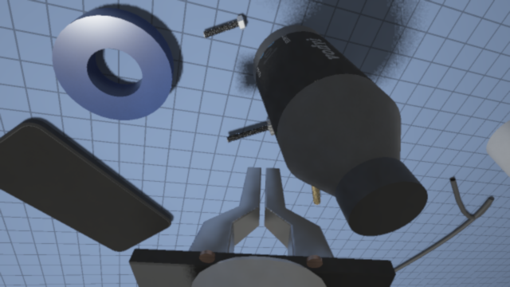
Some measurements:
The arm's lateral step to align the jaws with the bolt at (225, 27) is 27 mm to the left.
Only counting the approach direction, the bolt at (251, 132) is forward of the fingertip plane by 86 mm.
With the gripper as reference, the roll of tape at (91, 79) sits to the left.
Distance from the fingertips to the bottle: 49 mm.
